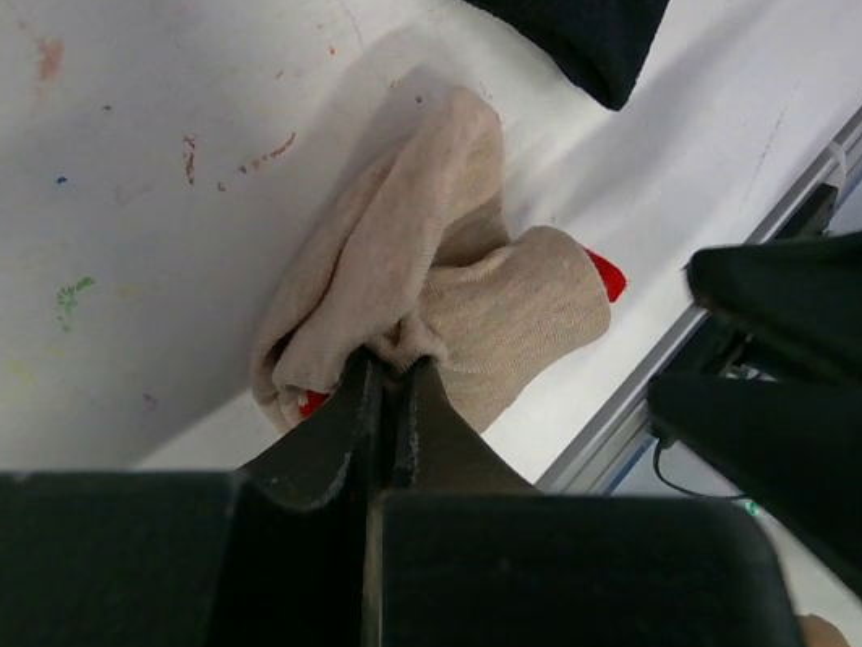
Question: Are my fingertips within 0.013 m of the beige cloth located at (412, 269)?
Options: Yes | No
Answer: No

